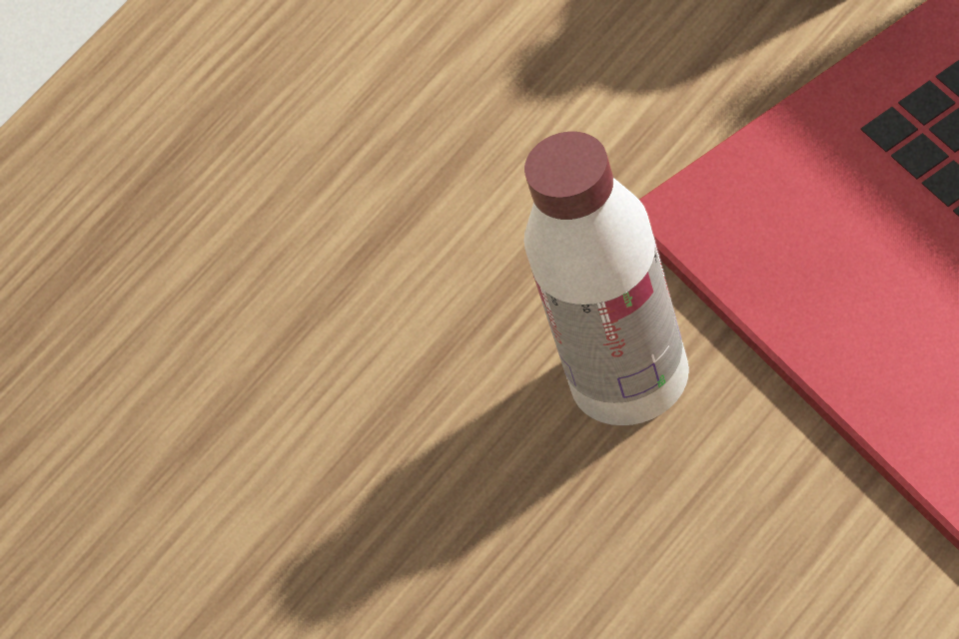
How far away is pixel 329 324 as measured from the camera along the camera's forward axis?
4.540ft

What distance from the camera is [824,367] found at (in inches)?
51.42

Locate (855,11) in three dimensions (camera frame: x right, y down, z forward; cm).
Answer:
(15.4, -12.6, 142.4)

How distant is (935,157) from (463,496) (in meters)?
0.227

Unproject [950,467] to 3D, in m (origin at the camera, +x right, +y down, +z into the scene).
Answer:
(0.171, 0.054, 1.268)

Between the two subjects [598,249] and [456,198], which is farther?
[456,198]

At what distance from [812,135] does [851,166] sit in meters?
0.023

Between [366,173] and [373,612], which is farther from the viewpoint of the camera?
[366,173]

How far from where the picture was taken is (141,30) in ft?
4.931

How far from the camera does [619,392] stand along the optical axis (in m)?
1.307

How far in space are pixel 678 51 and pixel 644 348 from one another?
186mm

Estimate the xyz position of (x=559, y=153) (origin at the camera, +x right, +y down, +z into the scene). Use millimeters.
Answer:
(29, -59, 1240)

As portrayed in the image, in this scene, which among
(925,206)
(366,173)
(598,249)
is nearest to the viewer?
(598,249)

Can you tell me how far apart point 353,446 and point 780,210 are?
190 mm

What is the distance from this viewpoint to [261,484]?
1344 mm

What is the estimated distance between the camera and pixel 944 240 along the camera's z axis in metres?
1.330

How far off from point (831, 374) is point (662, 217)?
0.106m

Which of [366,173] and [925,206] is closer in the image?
[925,206]

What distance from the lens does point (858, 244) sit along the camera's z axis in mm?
1337

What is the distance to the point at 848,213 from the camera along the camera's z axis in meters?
1.347

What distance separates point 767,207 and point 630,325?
108mm

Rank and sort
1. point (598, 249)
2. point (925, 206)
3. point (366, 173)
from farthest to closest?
1. point (366, 173)
2. point (925, 206)
3. point (598, 249)

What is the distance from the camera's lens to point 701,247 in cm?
135.3
